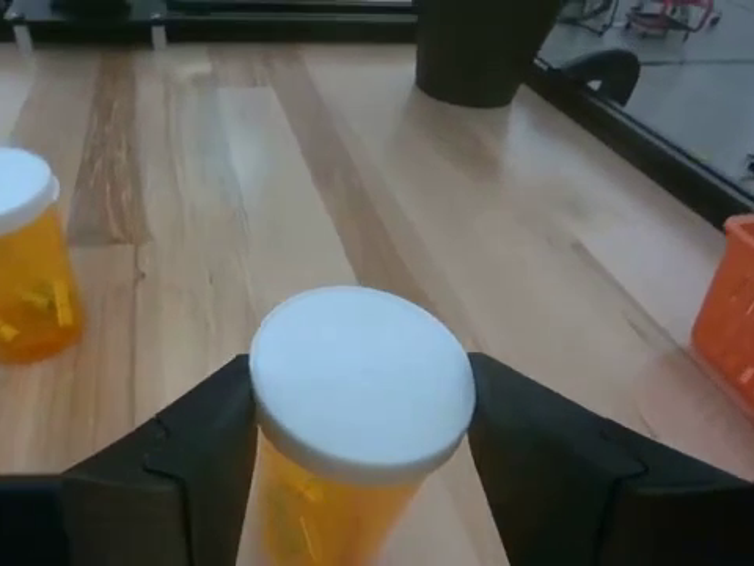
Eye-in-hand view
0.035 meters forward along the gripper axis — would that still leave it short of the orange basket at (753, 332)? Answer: Yes.
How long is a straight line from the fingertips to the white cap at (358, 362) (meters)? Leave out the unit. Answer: 0.014
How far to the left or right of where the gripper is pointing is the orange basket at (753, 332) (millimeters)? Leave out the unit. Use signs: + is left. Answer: -154
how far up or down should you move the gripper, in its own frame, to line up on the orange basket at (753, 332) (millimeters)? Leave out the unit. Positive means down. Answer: 27
